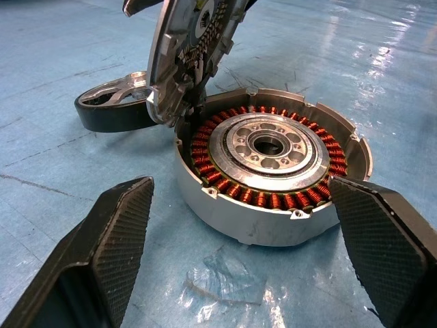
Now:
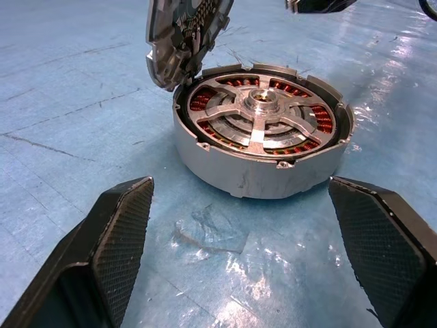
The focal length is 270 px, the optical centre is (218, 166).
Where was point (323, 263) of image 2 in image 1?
[350, 311]
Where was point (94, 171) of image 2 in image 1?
hidden
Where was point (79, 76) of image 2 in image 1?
[71, 102]
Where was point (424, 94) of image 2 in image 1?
[425, 110]
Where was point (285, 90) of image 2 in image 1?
[292, 118]
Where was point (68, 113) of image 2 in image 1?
[61, 144]
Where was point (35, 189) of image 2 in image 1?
[27, 238]
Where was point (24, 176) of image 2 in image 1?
[15, 222]
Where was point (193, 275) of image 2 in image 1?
out of view
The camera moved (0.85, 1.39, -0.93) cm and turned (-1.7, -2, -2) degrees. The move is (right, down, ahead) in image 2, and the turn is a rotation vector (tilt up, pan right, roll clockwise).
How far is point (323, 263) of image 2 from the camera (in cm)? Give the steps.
Match in image 1: (350, 311)
Lens distortion: small
With the camera's turn undone = (350, 311) rotated by (1.7, 2, 2) degrees = (355, 308)
Parallax in y = 308 − 263 = 45 px
Pixels from centre = 308 − 166 = 142 px
Depth = (focal length × move down − pixels from centre × move ahead) / parallax = (270 × 1.39 − 142 × (-0.93)) / 45 = (375.3 − (-132.06)) / 45 = 507.36 / 45 = 11.3 cm
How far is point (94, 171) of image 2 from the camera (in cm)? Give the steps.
Match in image 1: hidden, so can't triangulate
Estimated depth ≈ 13.9 cm
